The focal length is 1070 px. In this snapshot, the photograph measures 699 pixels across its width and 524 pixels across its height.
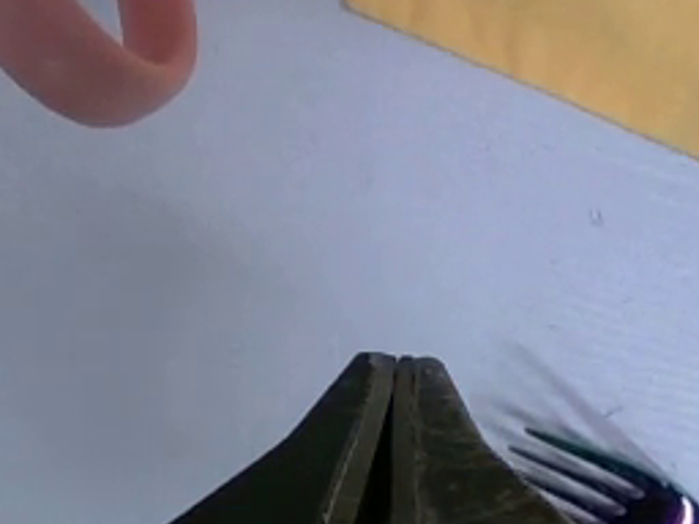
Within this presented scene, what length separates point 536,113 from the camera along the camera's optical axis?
212 mm

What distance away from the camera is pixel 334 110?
0.22 metres

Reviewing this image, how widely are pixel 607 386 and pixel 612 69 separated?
0.226 ft

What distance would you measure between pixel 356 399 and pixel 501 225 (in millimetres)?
107

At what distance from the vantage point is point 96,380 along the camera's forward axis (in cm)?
25.0

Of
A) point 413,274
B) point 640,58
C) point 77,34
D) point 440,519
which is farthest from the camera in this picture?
point 413,274

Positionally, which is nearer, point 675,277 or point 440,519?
point 440,519

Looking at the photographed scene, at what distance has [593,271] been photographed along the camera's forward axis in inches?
8.70

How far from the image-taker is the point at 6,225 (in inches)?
9.43

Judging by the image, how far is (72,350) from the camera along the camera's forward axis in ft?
0.81

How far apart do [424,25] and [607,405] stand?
0.09m

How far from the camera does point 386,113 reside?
0.22 meters

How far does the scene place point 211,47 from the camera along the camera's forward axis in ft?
0.71

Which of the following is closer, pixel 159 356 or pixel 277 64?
pixel 277 64

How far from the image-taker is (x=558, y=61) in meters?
0.21

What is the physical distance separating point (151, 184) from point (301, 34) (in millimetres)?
46

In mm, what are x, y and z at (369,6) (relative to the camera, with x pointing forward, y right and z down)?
(209, 4, -50)

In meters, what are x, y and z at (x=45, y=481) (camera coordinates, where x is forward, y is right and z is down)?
(0.262, -0.072, 0.053)

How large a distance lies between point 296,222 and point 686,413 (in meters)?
0.09

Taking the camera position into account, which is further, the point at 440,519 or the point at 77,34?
the point at 77,34

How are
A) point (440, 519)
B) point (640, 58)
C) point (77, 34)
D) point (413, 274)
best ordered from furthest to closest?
point (413, 274) → point (640, 58) → point (77, 34) → point (440, 519)

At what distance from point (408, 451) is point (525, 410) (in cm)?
13.6

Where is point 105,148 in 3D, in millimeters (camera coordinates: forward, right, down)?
(229, -51, -24)
